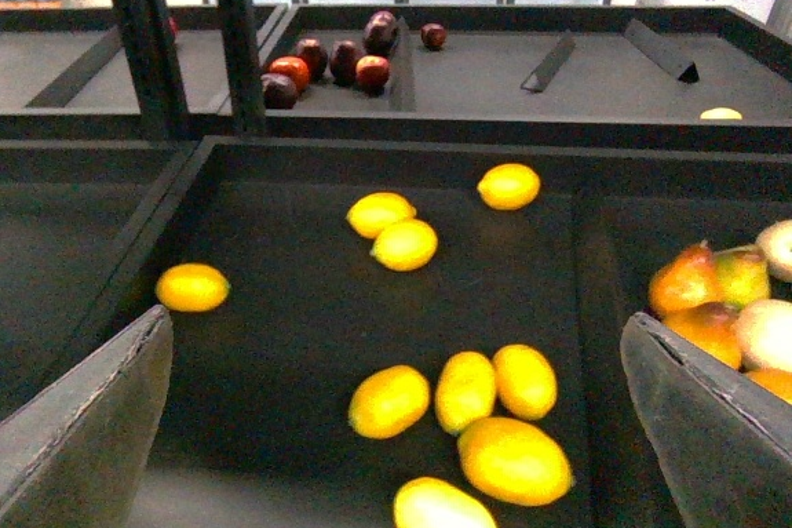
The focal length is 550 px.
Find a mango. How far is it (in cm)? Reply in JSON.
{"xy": [513, 459], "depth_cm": 45.0}
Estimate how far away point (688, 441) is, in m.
0.082
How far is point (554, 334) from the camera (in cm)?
63.4
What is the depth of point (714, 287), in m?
0.582
